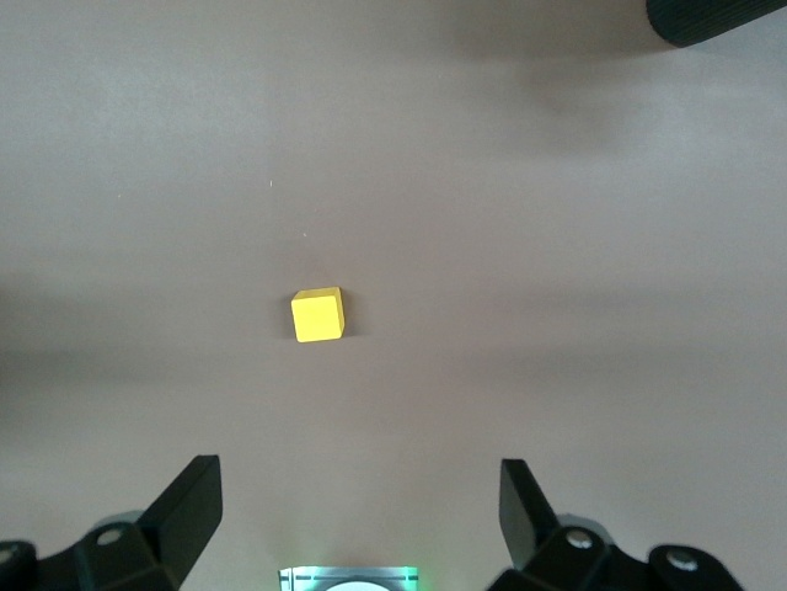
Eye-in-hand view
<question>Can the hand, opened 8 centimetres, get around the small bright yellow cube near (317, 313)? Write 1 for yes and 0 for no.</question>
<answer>1</answer>
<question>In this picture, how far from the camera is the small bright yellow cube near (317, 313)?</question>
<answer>52.2 centimetres</answer>
